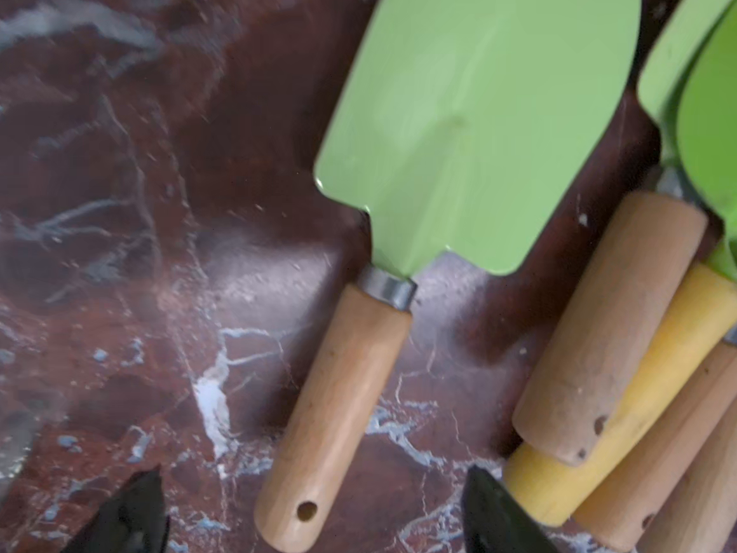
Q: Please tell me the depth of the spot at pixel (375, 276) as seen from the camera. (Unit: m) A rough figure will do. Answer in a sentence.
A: I'd estimate 0.13 m.
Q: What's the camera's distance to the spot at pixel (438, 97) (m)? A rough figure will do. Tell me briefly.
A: Somewhere near 0.12 m.
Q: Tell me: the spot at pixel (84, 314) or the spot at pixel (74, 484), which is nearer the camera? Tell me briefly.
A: Going with the spot at pixel (84, 314).
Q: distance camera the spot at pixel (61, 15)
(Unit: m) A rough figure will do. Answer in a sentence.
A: Its depth is about 0.09 m.
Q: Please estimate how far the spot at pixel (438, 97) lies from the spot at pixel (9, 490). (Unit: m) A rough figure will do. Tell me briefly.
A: Roughly 0.20 m in a straight line.
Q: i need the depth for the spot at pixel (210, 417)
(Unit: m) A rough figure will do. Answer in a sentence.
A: I'd estimate 0.15 m.
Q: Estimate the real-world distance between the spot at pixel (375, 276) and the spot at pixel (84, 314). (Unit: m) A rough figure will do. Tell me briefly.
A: Around 0.09 m.
